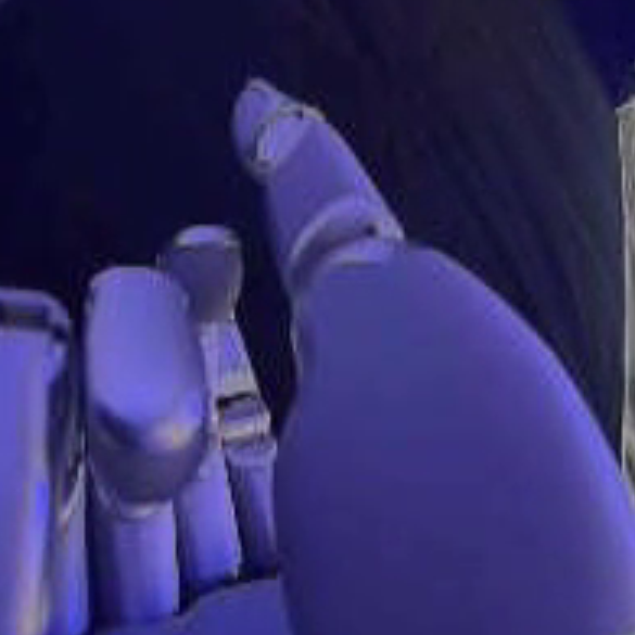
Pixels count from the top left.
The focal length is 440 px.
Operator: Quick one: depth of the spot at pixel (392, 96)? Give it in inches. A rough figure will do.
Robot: ~37 in
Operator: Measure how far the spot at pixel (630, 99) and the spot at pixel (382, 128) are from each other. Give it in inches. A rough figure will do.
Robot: ~99 in
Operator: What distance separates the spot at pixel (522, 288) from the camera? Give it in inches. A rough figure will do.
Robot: ~46 in
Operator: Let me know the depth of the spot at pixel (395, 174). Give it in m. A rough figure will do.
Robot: ~0.91 m
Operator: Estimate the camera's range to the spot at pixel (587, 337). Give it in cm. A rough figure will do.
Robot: ~142 cm
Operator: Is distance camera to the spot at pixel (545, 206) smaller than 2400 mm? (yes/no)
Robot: Yes
